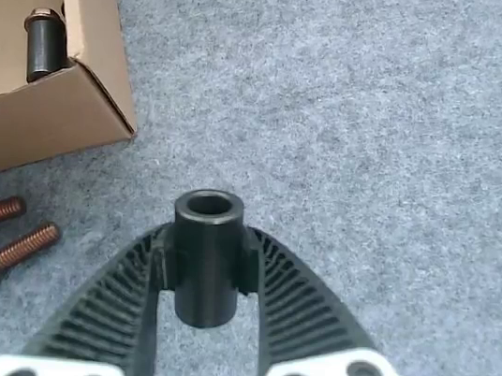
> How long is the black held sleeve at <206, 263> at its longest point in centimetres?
about 3.9 centimetres
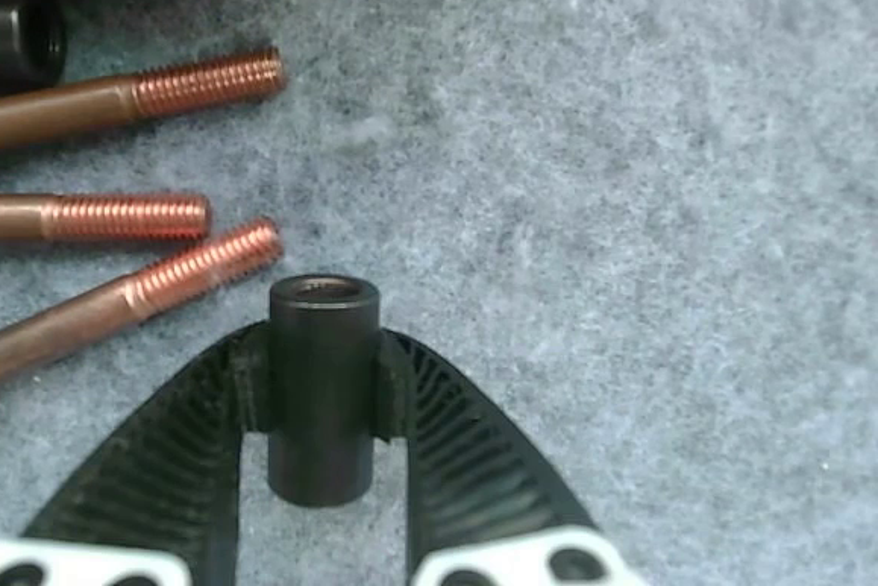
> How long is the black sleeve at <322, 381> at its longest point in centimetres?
about 3.9 centimetres
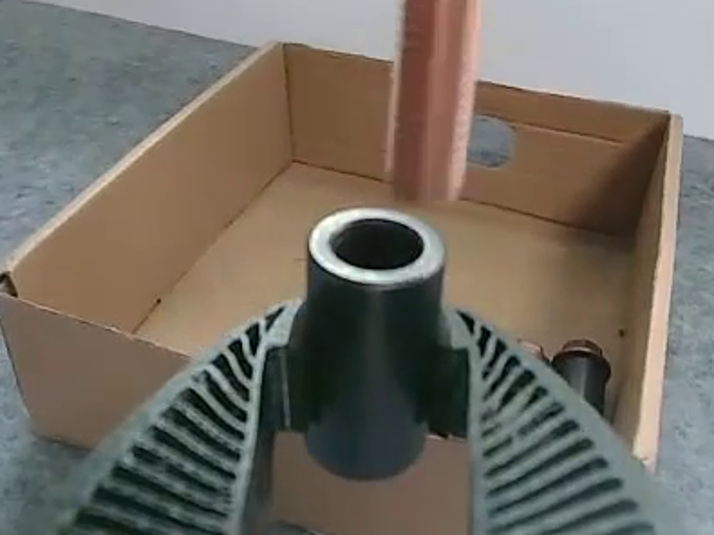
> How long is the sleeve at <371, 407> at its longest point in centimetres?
about 4.0 centimetres
